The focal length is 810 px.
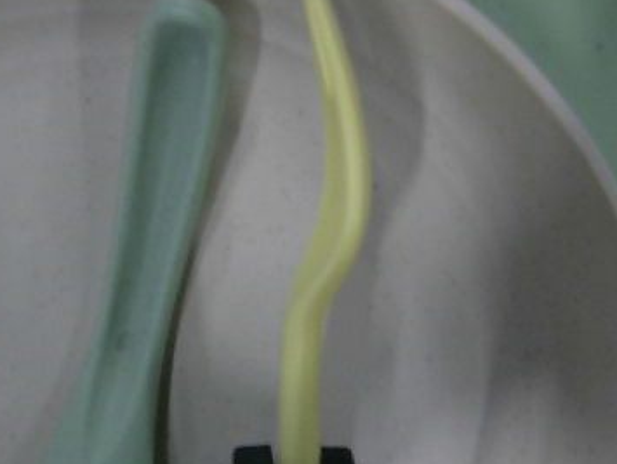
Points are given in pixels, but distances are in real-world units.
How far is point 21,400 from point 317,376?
0.203ft

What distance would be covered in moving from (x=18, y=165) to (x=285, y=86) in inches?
2.19

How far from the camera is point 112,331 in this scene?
0.162 meters

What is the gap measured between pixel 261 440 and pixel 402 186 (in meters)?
0.060

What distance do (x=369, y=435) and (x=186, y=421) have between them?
39 millimetres

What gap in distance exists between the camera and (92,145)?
158mm

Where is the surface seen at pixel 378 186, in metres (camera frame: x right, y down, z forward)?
(0.014, -0.009, 0.164)

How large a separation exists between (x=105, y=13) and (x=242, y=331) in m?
0.069

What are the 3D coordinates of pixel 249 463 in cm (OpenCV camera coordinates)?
(-1.1, 4.3, 15.1)

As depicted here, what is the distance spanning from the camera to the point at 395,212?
16.5 centimetres

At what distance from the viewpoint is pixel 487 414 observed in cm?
17.3

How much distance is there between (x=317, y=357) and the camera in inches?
6.21

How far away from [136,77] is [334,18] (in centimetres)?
4.0

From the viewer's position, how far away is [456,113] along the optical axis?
0.162 metres

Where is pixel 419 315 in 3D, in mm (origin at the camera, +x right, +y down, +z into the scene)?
(23, 17, 170)

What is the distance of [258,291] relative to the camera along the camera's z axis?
0.165 meters

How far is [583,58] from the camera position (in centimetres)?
16.9

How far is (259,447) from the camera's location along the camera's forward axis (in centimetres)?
15.8
